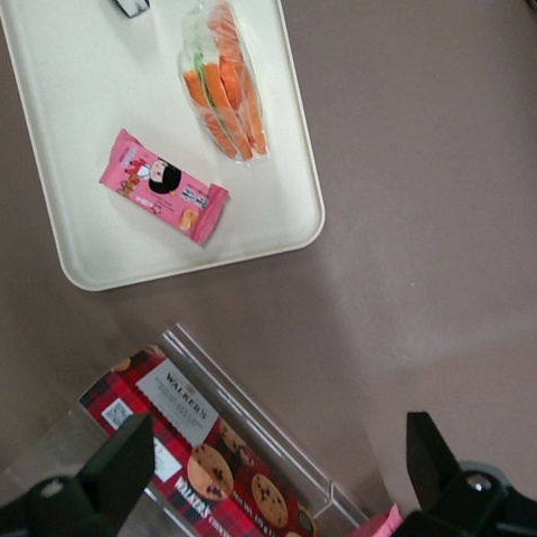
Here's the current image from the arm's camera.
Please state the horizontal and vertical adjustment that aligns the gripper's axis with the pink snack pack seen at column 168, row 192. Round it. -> The in-plane displacement from the gripper axis to the pink snack pack seen at column 168, row 192 amounts to 0.12 m left and 0.09 m up.
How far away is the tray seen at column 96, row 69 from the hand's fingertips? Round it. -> Measured from the fingertips, the tray seen at column 96, row 69 is 0.42 m away.
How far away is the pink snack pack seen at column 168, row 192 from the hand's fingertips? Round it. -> Measured from the fingertips, the pink snack pack seen at column 168, row 192 is 0.30 m away.
